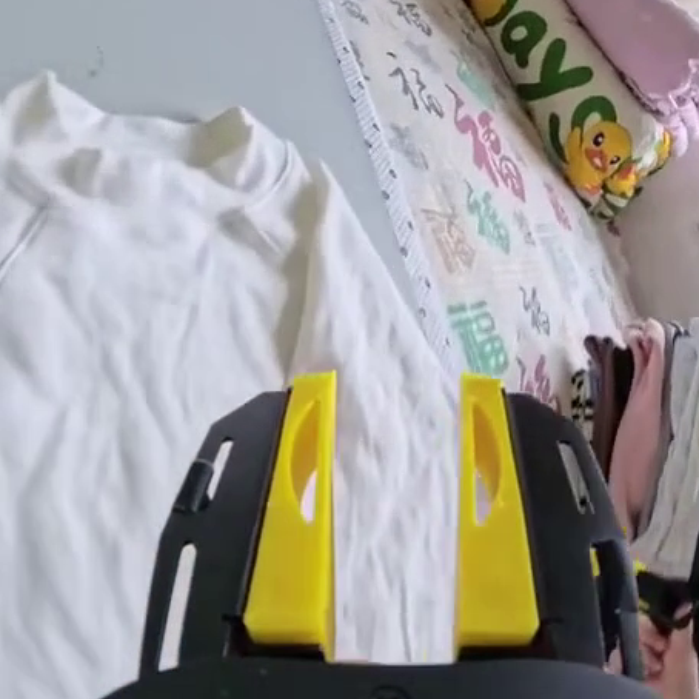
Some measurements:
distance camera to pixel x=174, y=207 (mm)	266
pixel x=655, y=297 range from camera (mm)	1394
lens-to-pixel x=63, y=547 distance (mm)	167
